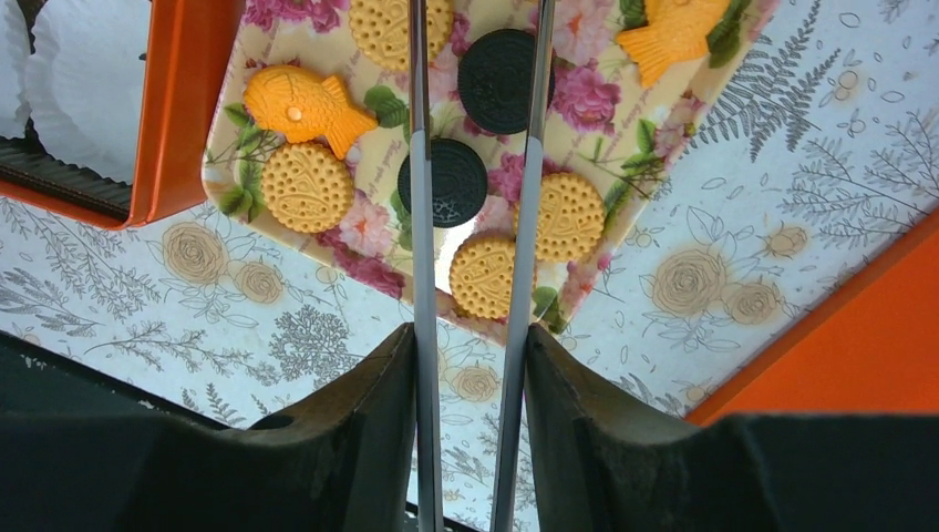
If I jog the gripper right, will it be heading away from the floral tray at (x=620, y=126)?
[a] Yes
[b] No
[b]
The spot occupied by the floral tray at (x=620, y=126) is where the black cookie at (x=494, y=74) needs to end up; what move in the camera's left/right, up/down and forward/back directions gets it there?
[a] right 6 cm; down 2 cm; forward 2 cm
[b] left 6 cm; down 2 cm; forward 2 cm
[a]
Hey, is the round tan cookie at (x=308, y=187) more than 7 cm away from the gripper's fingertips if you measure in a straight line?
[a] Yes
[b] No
[a]
